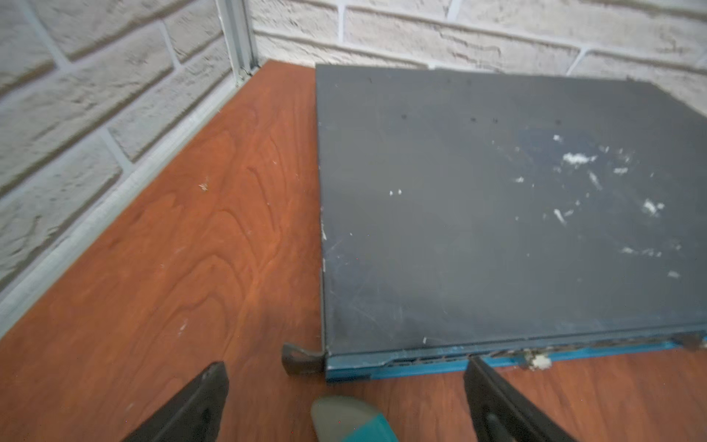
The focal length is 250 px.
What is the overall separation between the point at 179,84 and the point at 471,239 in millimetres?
372

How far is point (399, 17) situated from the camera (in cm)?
34.1

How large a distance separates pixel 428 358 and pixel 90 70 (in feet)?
1.116

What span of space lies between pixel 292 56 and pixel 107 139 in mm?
285

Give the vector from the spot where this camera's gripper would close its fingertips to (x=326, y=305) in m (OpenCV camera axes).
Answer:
(-0.011, -0.014, 0.029)

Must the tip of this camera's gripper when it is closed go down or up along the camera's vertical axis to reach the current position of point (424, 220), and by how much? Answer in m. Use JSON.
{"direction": "up", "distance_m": 0.055}

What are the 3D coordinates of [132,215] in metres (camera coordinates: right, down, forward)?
(-0.174, -0.010, 0.201)

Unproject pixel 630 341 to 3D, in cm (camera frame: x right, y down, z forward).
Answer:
(15.6, 5.8, 13.7)

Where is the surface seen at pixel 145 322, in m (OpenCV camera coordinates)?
(-0.127, 0.055, 0.155)

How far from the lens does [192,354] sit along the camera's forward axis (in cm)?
14.7

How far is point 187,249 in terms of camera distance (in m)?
0.186

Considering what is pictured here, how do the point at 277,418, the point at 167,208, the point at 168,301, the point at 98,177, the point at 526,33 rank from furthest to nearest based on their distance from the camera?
the point at 526,33 > the point at 98,177 > the point at 167,208 > the point at 168,301 > the point at 277,418

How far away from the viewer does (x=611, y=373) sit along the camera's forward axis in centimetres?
15.8

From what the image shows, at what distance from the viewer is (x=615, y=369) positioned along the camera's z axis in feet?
0.523

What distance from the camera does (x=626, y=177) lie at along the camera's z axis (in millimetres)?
203

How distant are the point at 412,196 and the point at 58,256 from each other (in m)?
0.305

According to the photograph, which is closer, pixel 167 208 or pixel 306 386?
pixel 306 386

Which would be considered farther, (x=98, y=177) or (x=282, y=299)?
(x=98, y=177)

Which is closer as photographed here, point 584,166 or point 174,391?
point 174,391

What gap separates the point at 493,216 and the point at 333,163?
11.8cm

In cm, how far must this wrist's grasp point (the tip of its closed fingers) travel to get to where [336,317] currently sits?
2.9

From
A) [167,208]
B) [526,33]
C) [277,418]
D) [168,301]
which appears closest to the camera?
[277,418]

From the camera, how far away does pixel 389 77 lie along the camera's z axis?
0.273 m

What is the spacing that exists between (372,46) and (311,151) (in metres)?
0.224

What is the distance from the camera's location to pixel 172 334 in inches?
5.99

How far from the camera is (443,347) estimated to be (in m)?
0.118

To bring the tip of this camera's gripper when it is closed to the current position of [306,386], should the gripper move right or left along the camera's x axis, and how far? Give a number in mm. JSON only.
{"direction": "left", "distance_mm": 24}
